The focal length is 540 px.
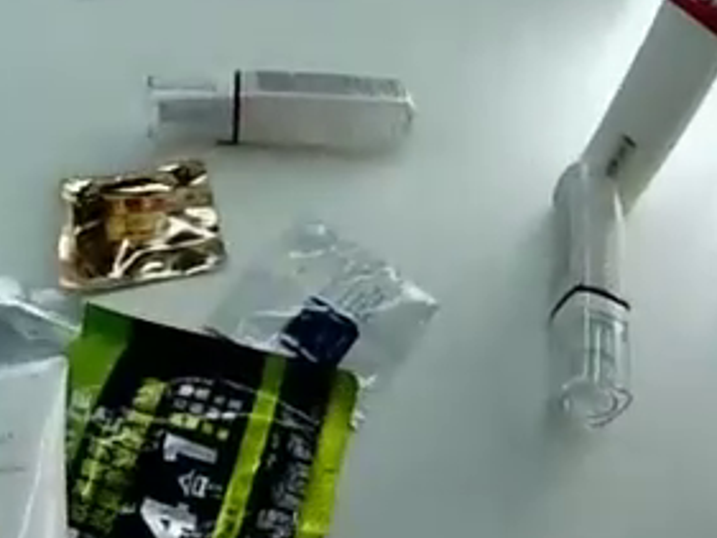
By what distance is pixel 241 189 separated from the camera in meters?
0.226

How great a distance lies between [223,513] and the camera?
141mm

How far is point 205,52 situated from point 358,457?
9.71 inches

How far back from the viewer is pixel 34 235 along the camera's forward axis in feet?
0.617

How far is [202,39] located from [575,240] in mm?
242

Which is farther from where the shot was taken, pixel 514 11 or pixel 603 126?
pixel 514 11

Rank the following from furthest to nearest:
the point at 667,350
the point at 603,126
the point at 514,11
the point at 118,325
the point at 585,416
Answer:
the point at 514,11, the point at 603,126, the point at 667,350, the point at 585,416, the point at 118,325

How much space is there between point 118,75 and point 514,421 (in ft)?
0.861

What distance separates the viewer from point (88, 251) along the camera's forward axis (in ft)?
0.614

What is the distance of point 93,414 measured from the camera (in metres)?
0.147

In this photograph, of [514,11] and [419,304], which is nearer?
[419,304]

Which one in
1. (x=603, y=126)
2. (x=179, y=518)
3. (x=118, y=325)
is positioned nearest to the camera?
(x=179, y=518)

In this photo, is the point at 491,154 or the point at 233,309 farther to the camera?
the point at 491,154

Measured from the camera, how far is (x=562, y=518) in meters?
0.166

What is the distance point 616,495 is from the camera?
0.176 metres

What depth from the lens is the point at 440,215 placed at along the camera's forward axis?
0.243 metres

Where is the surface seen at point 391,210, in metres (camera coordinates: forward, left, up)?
(0.238, -0.015, 0.026)

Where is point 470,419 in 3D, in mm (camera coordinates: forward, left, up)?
(183, -41, -52)

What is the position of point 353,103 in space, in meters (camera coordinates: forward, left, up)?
(0.240, 0.001, 0.076)

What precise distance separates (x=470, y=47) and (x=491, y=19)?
8.3cm

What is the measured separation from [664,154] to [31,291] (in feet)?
0.989

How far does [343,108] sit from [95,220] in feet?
0.392

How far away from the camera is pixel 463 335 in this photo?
0.204 m
